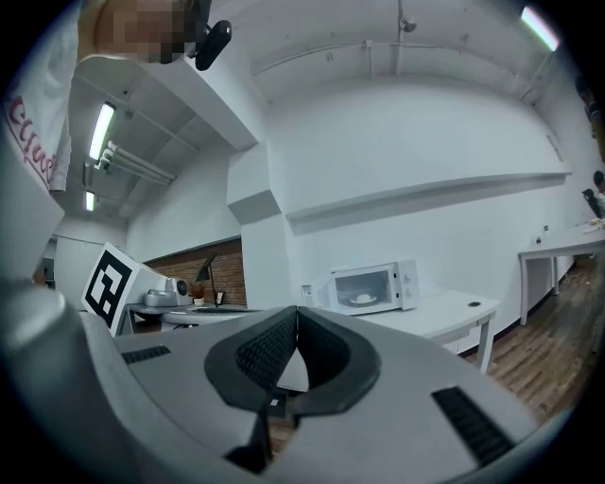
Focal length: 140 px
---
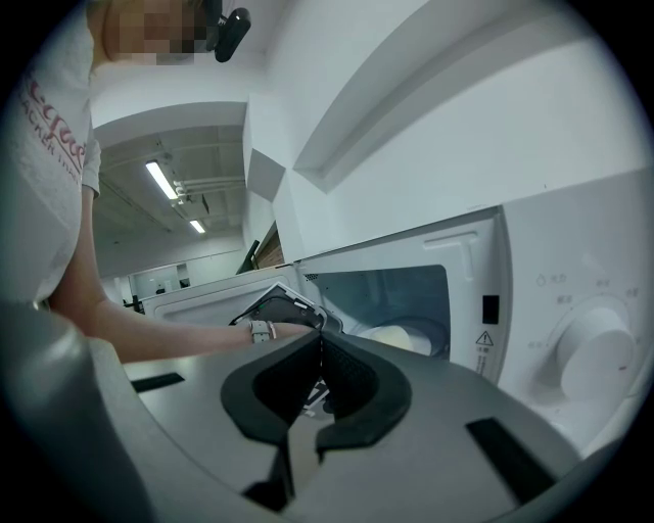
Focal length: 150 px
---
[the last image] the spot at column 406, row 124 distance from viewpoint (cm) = 34.7
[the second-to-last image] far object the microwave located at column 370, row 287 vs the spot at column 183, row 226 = spot at column 183, row 226
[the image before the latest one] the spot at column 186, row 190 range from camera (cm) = 169.5
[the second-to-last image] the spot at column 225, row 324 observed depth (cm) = 7.5
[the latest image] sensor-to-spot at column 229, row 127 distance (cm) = 157.6
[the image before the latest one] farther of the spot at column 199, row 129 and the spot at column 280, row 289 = spot at column 199, row 129
